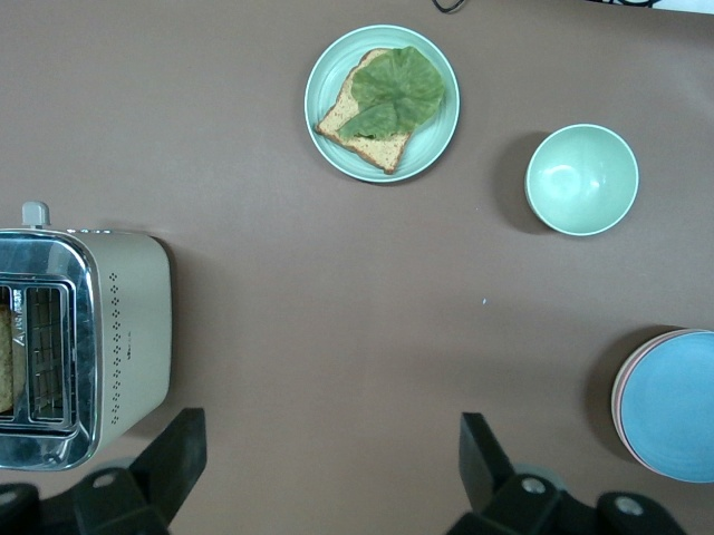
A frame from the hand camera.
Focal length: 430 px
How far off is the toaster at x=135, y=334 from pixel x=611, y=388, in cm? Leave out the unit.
61.8
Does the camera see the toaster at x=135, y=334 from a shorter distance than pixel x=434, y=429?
yes
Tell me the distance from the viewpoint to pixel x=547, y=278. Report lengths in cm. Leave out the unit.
58.0
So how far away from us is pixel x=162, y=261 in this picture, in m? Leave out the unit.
0.573
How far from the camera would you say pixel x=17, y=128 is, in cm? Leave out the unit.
59.1
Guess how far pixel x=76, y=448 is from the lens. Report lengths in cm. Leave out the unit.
45.2
